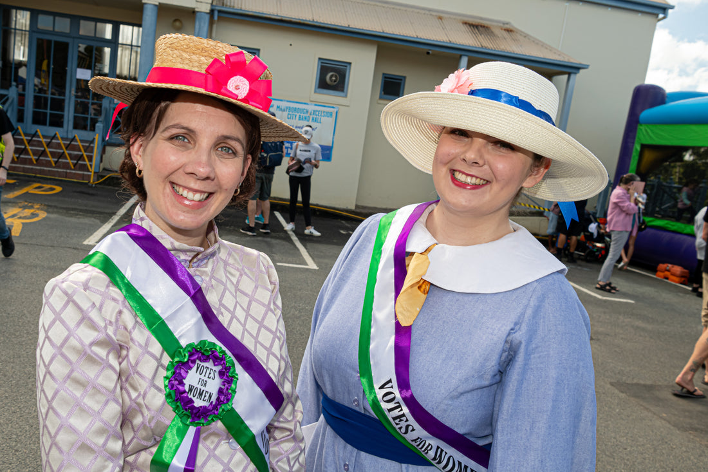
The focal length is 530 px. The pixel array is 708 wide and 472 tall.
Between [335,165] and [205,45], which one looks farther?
[335,165]

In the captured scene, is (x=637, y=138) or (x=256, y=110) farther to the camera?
(x=637, y=138)

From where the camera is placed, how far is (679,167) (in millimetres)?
11414

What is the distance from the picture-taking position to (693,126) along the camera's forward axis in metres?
11.1

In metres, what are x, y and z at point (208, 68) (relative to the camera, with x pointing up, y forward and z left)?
(0.43, 1.35, 0.37)

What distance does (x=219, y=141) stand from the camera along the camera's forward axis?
142 cm

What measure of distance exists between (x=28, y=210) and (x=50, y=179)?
3.41 metres

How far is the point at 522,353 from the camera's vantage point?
142 centimetres

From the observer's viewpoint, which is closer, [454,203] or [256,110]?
[256,110]

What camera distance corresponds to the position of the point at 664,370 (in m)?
5.38

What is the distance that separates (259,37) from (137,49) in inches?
124

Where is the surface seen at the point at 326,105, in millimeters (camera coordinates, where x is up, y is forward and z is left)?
(3119, 12766, 656)

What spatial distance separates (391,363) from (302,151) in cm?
771

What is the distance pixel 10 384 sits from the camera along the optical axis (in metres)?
3.34

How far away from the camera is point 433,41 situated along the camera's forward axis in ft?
40.9

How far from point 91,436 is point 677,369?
5904mm

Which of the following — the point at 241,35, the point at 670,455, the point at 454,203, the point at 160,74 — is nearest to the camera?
the point at 160,74

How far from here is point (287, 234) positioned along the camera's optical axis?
9078 mm

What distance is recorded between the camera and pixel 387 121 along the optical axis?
2.22 m

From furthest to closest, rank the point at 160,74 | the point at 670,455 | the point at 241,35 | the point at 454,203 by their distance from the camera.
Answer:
the point at 241,35
the point at 670,455
the point at 454,203
the point at 160,74

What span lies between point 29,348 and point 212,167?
3.28 metres

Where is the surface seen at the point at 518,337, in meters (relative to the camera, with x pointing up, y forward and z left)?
(-0.28, 1.44, -0.45)

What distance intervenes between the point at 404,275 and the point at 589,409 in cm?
65
